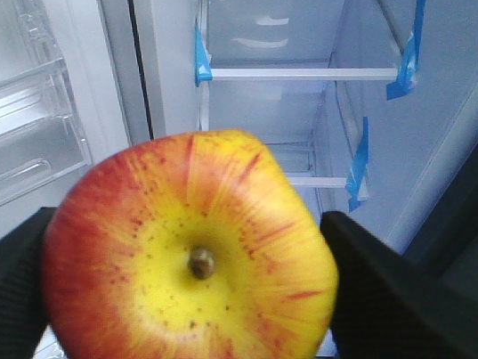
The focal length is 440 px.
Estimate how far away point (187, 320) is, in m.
0.089
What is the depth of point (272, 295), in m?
0.089
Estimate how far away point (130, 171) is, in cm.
9.7
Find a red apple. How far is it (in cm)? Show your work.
Position in the image: (176, 234)
Endpoints: (44, 244), (326, 244)
Span in pixels = 326 - 44 = 282 px
Physical span: about 6.0 cm
Depth = focal length * physical span / span in pixels = 440 * 6.0 / 282 = 9.4 cm
